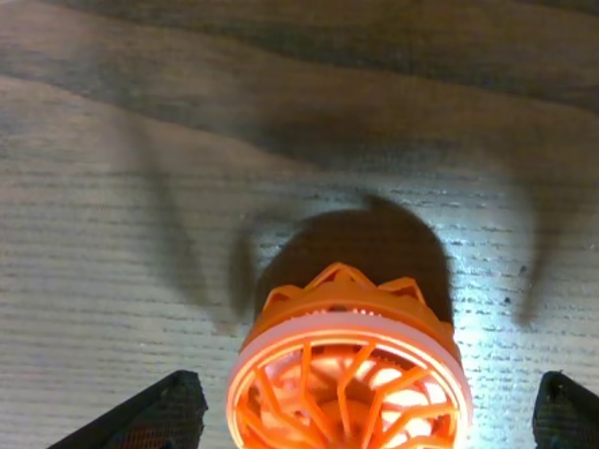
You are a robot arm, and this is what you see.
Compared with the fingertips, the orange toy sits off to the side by 0.1 centimetres to the left.
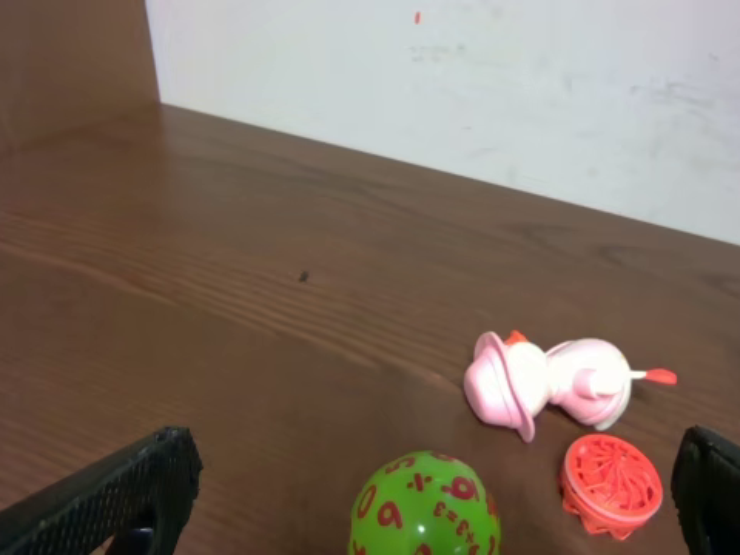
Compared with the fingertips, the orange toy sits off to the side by 9.8 centimetres to the right.
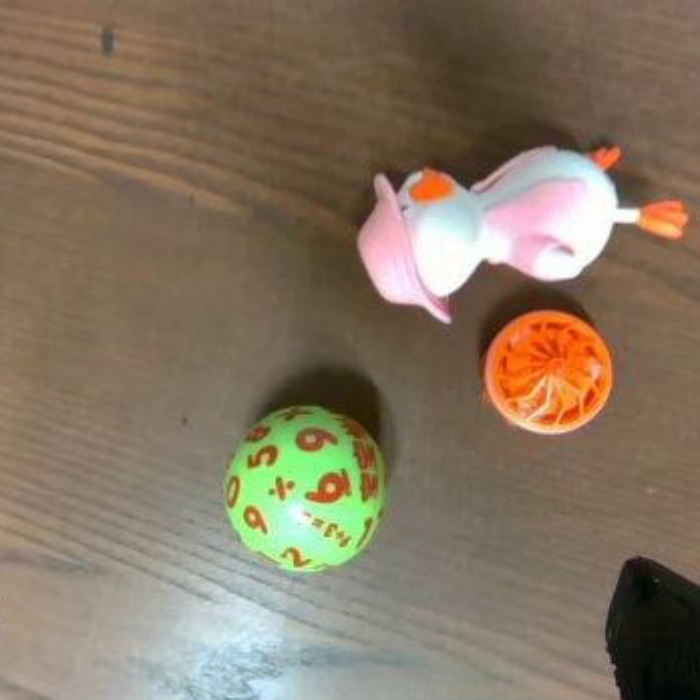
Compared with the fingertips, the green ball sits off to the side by 0.8 centimetres to the right.
